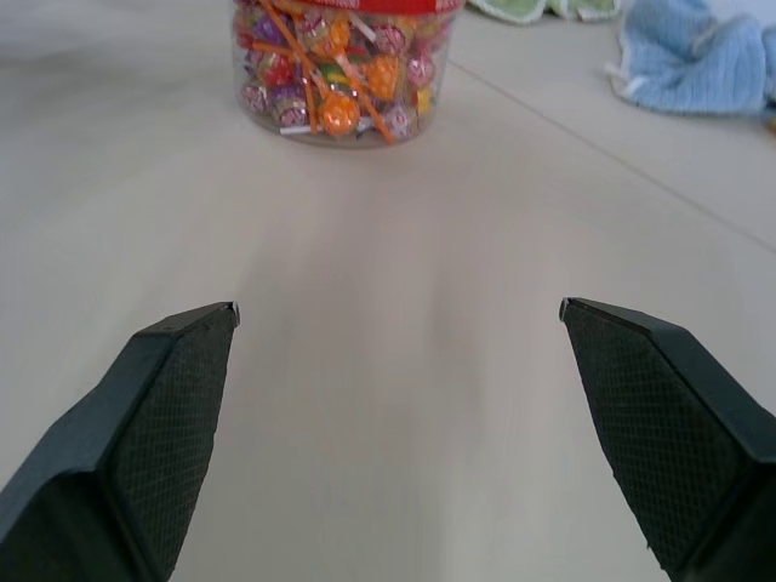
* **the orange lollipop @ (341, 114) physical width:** 2 centimetres
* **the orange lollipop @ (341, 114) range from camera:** 26 centimetres
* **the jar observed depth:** 25 centimetres
